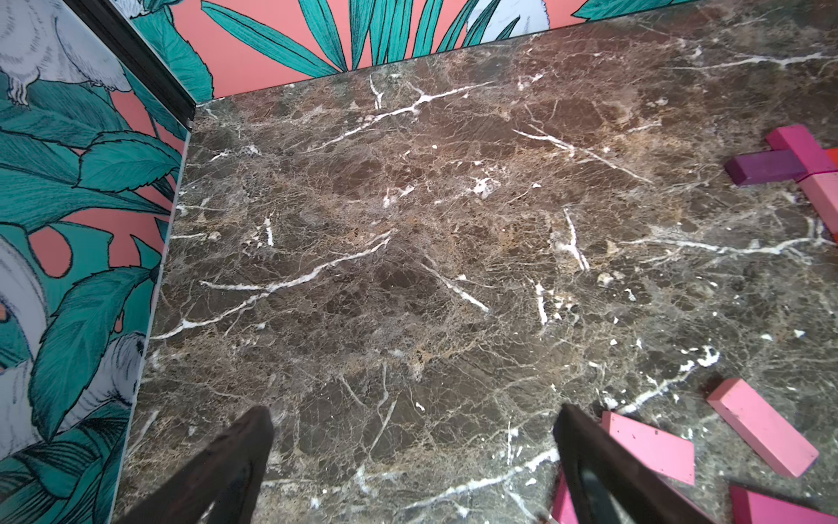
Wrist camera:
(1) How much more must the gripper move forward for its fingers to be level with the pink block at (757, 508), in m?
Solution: About 0.049 m along the axis.
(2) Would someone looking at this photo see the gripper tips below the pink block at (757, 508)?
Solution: No.
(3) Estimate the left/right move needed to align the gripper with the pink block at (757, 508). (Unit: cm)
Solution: Just about 25.0 cm to the right.
